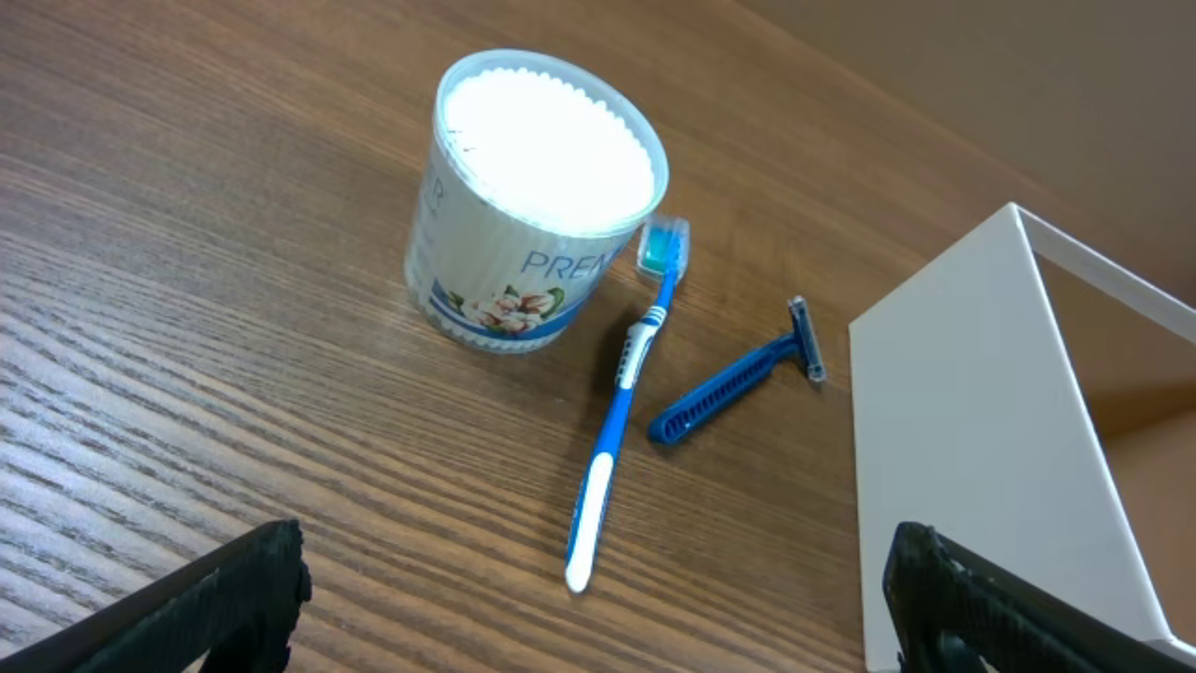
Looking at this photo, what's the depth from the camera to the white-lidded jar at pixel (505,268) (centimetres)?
19.8 cm from the camera.
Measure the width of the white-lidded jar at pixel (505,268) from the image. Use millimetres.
Just about 70 mm.
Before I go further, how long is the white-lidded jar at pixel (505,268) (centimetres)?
Somewhere around 11.0 cm.
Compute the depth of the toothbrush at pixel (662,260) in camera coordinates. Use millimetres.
Its depth is about 298 mm.
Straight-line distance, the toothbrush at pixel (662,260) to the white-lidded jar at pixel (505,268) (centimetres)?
~11.9 cm
